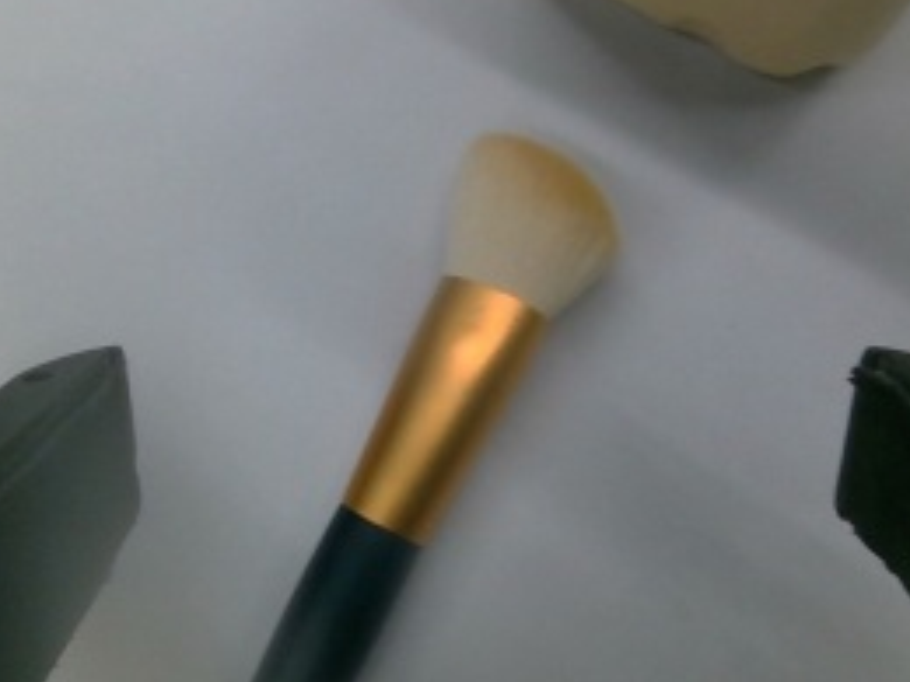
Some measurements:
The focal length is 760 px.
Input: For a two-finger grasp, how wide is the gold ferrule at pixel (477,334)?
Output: around 1.8 cm
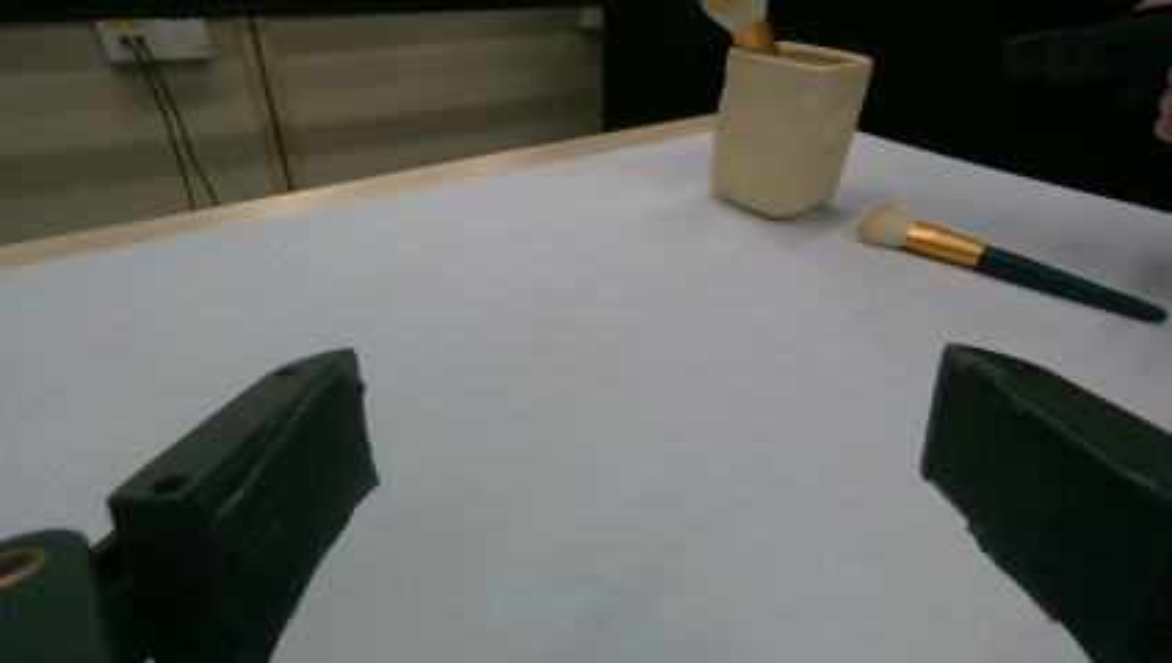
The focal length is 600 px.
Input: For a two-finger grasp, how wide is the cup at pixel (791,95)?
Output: around 9.4 cm
